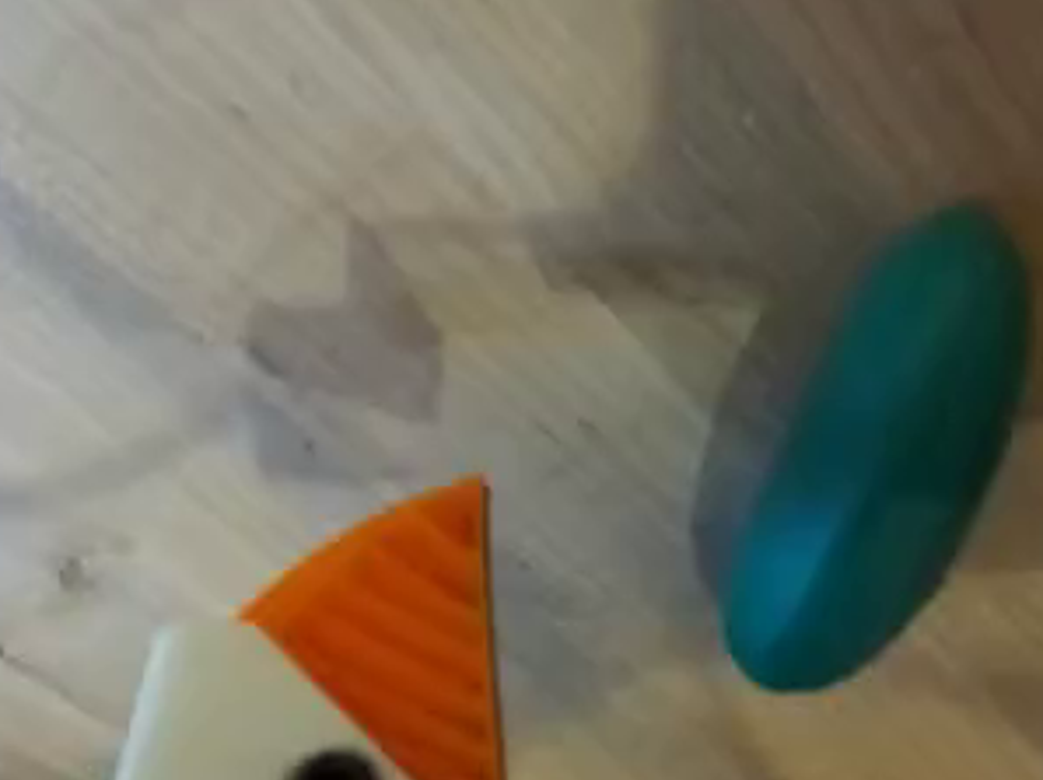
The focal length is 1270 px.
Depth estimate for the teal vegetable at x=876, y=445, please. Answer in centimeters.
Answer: 18.9 centimeters.
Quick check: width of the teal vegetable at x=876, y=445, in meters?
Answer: It's about 0.032 meters across.
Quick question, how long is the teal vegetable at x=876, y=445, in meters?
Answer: Roughly 0.087 meters.
